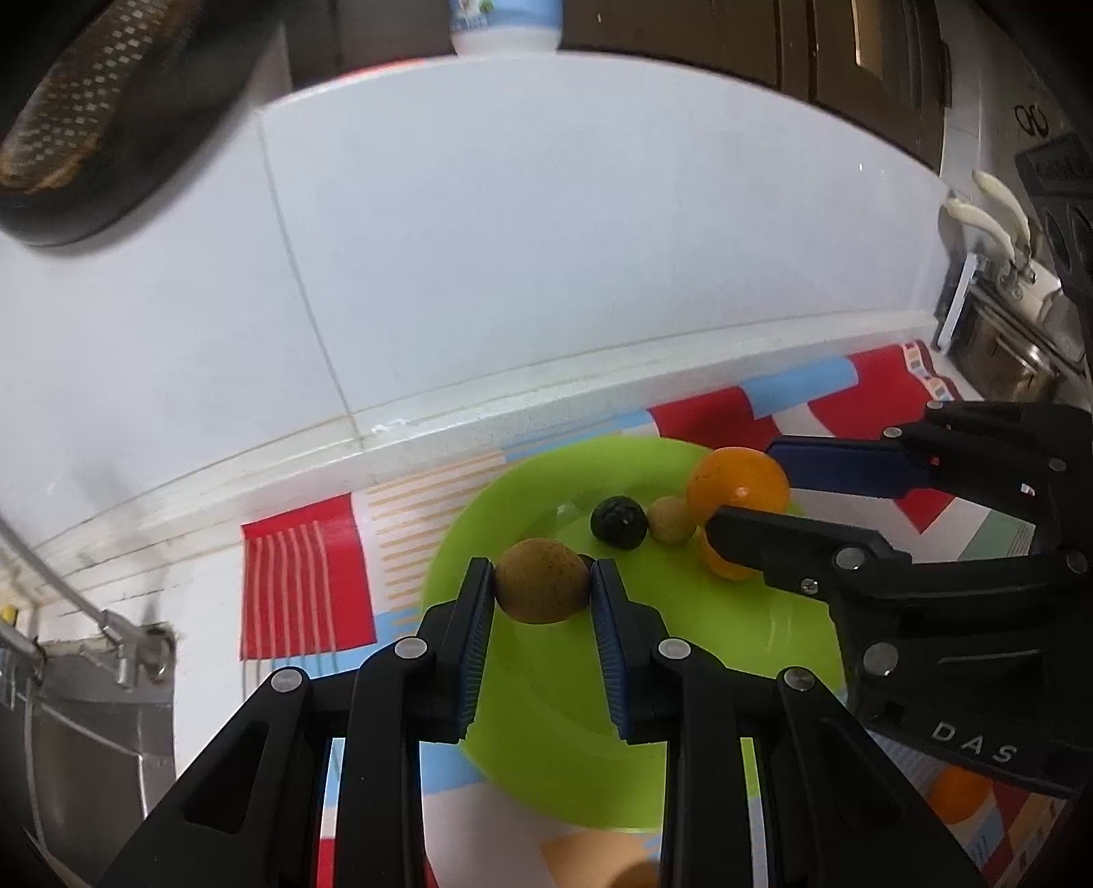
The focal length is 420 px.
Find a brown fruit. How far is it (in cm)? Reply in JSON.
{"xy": [540, 574], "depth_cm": 10.5}
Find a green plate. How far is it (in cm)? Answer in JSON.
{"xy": [544, 738], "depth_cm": 15.1}
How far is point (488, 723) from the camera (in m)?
0.15
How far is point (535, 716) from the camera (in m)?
0.16
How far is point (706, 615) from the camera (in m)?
0.19
